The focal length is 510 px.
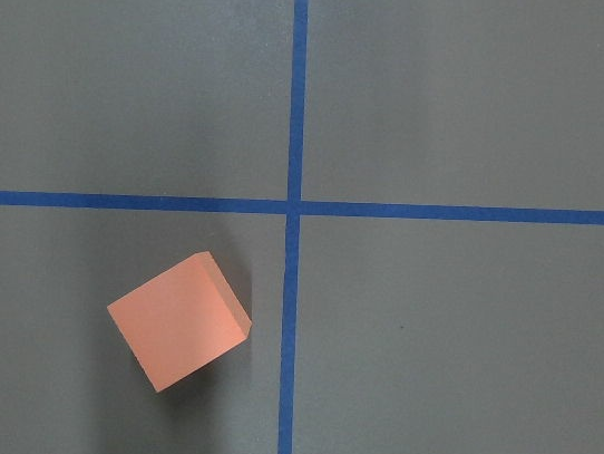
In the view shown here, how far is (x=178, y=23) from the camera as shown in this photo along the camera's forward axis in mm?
368

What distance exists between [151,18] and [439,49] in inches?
8.32

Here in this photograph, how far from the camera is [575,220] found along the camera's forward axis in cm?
38.0

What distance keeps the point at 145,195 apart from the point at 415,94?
8.21 inches

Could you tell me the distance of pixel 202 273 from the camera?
1.013ft

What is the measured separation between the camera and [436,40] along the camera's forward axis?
1.235ft

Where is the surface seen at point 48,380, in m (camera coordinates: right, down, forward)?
(-0.181, 0.110, 0.362)

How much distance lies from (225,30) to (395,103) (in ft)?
0.44

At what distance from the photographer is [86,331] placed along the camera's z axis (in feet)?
1.19

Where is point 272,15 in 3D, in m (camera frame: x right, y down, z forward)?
(-0.022, -0.154, 0.371)

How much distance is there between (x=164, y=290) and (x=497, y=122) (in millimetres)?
262

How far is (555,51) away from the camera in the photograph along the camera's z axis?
38.0 cm

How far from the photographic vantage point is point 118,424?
14.33 inches

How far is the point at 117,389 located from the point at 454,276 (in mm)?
255

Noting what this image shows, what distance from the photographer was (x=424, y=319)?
375mm

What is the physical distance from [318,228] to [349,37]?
141mm

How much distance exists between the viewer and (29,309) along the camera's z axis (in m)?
0.36

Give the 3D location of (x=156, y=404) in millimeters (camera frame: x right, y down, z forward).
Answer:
(-104, 126, 365)
